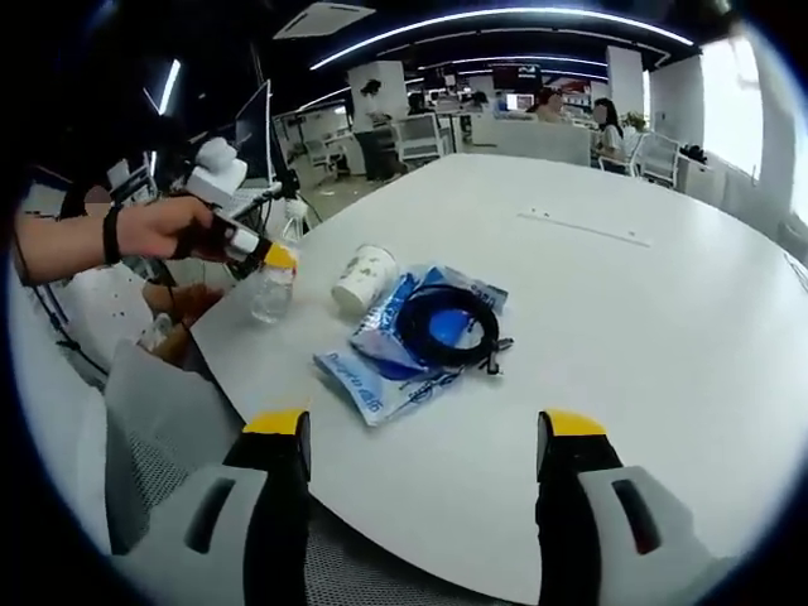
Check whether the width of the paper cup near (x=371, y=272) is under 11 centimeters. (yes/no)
yes
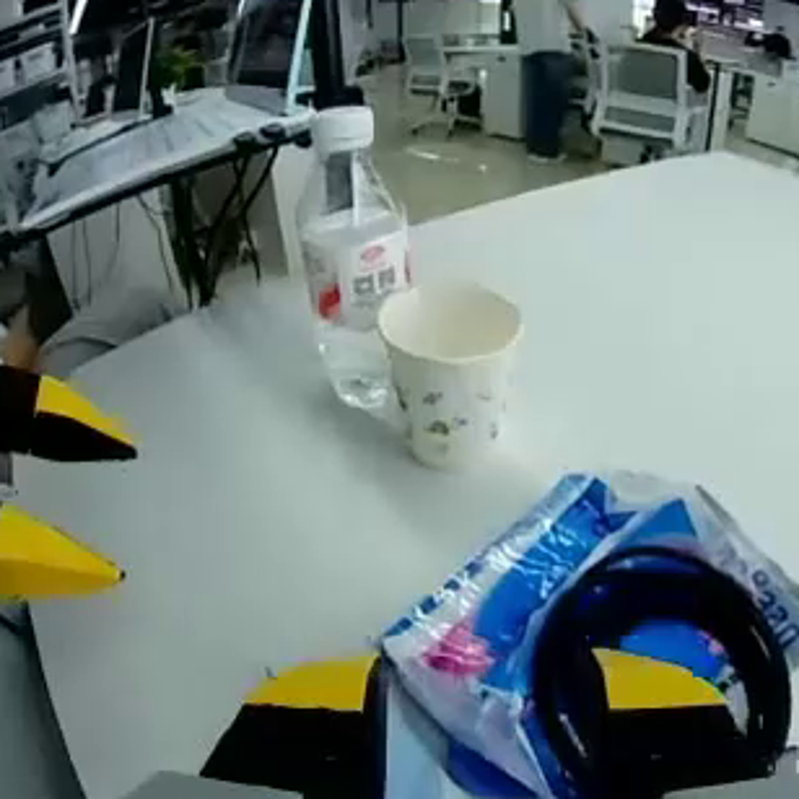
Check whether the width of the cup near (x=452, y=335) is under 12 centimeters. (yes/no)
yes
